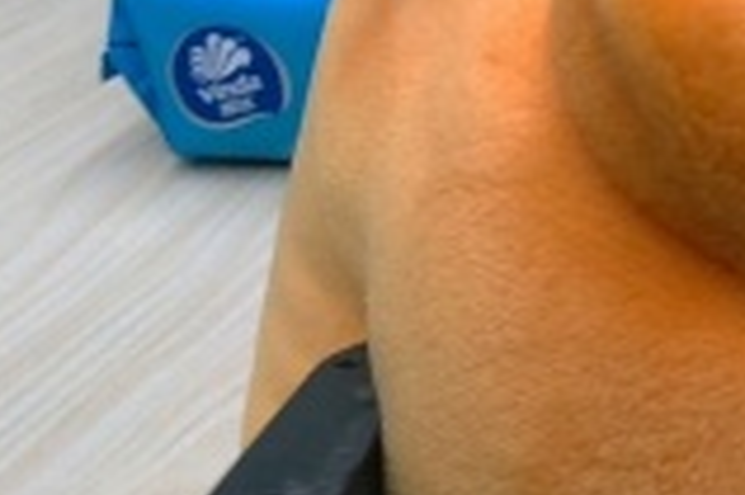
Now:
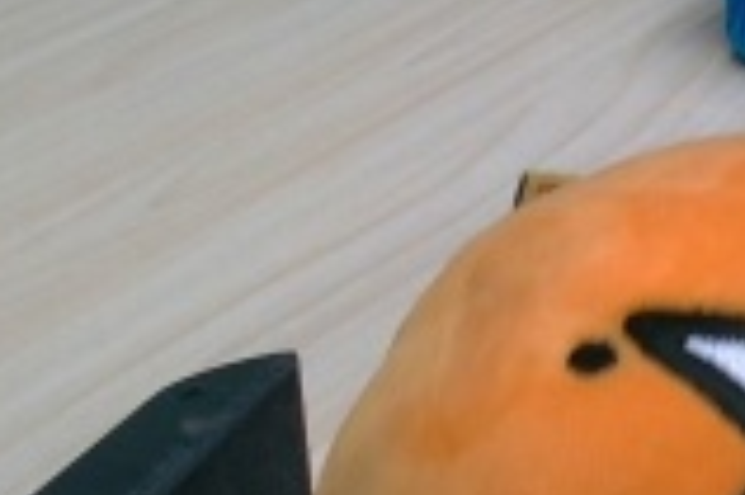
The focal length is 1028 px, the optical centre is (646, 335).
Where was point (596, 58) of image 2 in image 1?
[16, 201]
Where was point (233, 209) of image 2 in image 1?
out of view
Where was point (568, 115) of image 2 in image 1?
out of view
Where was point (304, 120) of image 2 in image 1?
out of view
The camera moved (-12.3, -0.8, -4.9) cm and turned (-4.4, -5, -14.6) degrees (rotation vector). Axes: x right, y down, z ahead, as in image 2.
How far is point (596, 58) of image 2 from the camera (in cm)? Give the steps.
Same point in image 1: (16, 201)
Lens distortion: small
With the camera's turn undone = (16, 201) rotated by (4.4, 5, 14.6) degrees = (184, -11)
Disparity in x = 184 − 596 = -412 px
Pixels from centre = 184 − 646 = -462 px
Depth = (focal length × move right − pixels from centre × move ahead) ÷ disparity = (1028 × (-12.3) − (-462) × (-4.9)) ÷ (-412) = (-12644.4 − 2263.8) ÷ (-412) = -14908.2 ÷ (-412) = 36.2 cm
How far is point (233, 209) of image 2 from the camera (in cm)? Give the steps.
Same point in image 1: out of view, so can't triangulate
Depth ≈ 29.2 cm
